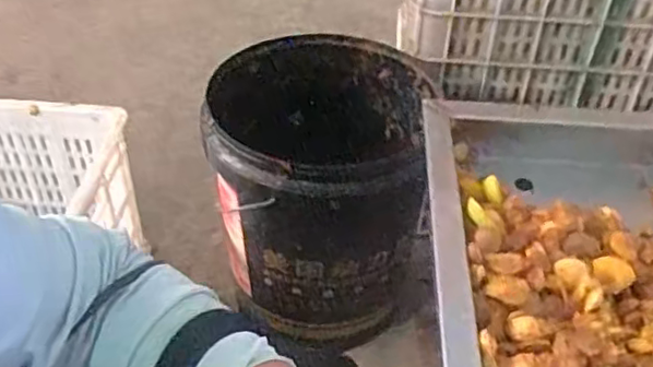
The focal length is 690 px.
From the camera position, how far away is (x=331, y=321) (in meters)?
0.953

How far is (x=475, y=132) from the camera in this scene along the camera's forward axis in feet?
2.346

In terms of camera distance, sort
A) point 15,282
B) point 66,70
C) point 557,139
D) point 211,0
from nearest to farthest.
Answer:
point 15,282 → point 557,139 → point 66,70 → point 211,0

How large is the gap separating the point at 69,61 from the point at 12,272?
1.390 metres

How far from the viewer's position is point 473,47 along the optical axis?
0.960m

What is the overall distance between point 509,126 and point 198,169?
674 millimetres

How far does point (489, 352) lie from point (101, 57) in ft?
4.263

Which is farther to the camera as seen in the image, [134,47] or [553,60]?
[134,47]

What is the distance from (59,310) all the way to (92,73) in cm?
129.3

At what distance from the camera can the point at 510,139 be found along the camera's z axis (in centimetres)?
72.1

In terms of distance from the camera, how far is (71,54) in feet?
5.204

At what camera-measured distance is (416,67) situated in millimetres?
978

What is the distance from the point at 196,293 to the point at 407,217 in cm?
50.9

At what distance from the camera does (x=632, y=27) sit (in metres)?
0.910

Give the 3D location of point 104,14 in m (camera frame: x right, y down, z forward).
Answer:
(-0.546, -0.414, 1.682)

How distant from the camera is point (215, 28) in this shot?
168.7 centimetres

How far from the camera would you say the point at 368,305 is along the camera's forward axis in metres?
0.948

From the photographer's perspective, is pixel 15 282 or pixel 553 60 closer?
pixel 15 282

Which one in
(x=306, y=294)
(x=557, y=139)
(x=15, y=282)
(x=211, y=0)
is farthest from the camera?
(x=211, y=0)

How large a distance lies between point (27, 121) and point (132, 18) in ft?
2.503

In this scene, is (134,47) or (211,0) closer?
(134,47)

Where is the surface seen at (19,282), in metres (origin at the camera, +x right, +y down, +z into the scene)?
(-0.131, 0.042, 0.292)

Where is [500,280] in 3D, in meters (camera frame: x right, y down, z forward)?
(0.138, 0.077, 0.545)
